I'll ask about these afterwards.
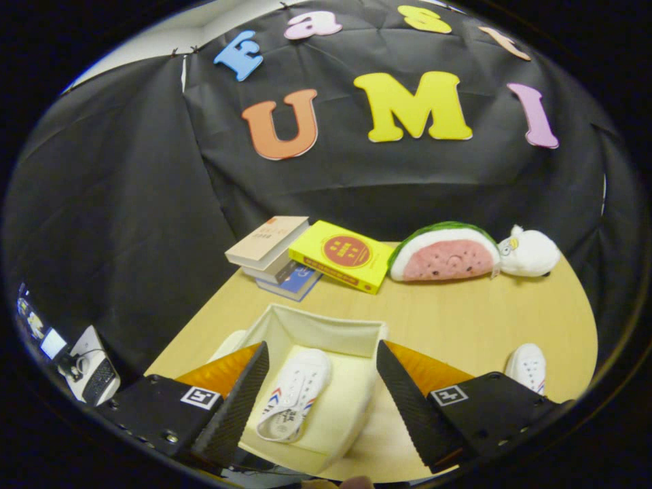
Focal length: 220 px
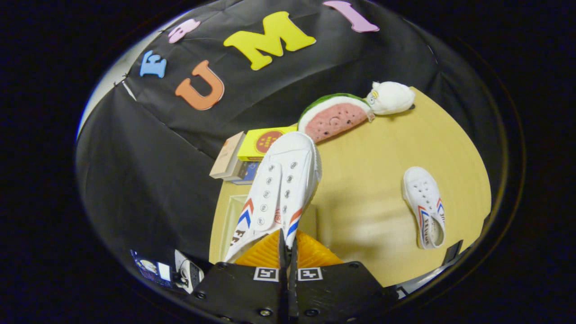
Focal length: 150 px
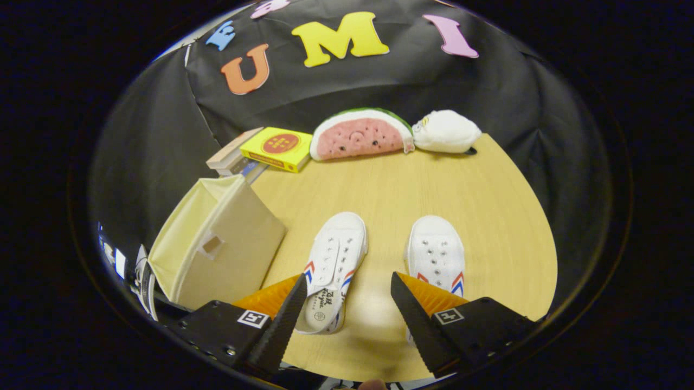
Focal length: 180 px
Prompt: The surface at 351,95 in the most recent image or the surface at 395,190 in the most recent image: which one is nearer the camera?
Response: the surface at 395,190 in the most recent image

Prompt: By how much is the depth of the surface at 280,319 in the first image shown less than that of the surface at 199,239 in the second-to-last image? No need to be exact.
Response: 40 centimeters

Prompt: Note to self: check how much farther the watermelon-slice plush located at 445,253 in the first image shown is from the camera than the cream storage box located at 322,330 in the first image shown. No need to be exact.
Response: 14 centimeters

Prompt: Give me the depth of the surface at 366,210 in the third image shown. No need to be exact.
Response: 34 centimeters

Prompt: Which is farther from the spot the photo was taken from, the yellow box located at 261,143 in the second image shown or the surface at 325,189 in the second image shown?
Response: the yellow box located at 261,143 in the second image shown

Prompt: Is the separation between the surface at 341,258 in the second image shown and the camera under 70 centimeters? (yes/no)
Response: yes

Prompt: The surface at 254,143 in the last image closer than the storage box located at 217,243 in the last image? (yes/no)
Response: no

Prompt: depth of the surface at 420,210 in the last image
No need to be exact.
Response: 31 centimeters

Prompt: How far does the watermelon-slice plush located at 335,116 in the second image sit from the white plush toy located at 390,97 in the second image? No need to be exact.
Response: 22 centimeters

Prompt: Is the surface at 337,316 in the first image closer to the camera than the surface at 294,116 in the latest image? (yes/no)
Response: yes

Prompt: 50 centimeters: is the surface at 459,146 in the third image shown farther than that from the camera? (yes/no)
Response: no

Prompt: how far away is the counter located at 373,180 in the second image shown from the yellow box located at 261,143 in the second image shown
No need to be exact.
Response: 45 centimeters

